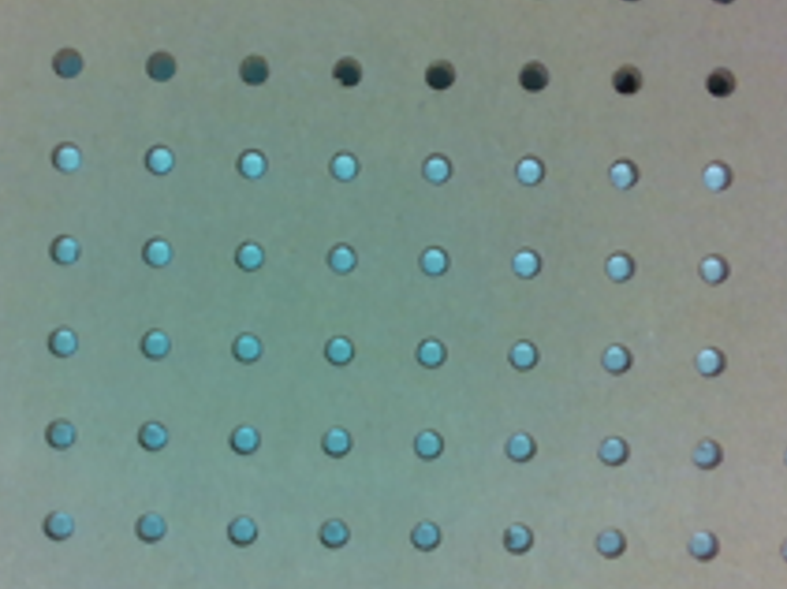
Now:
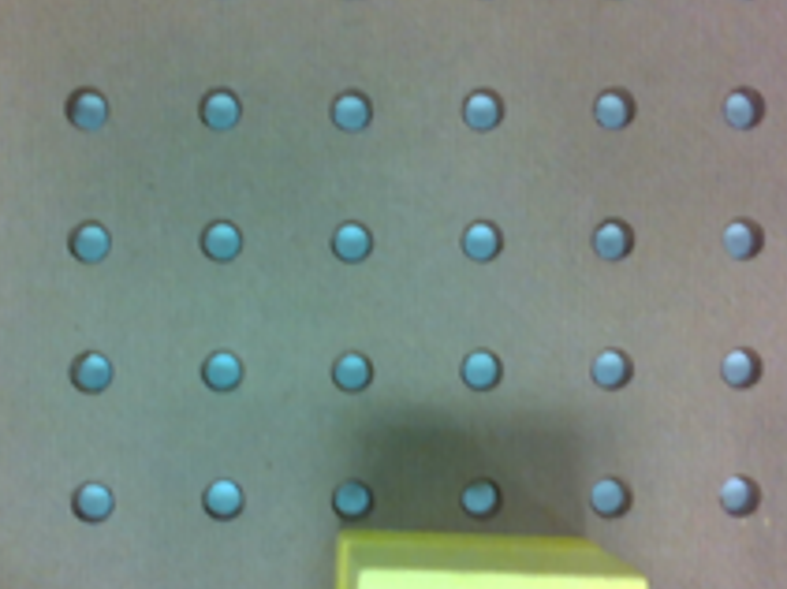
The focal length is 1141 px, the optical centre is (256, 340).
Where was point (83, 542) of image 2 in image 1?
out of view
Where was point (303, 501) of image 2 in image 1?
out of view
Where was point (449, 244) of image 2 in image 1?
out of view
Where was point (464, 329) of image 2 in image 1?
out of view
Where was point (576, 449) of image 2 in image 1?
out of view
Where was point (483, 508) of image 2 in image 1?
out of view
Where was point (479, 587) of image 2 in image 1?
out of view
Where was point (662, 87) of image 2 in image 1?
out of view
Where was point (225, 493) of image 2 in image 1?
out of view
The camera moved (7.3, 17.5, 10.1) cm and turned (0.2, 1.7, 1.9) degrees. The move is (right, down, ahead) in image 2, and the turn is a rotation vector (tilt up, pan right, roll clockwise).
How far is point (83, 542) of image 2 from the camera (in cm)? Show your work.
Same point in image 1: out of view, so can't triangulate
Depth ~ 22.1 cm
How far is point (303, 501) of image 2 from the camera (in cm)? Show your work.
Same point in image 1: out of view, so can't triangulate
Depth ~ 22.2 cm
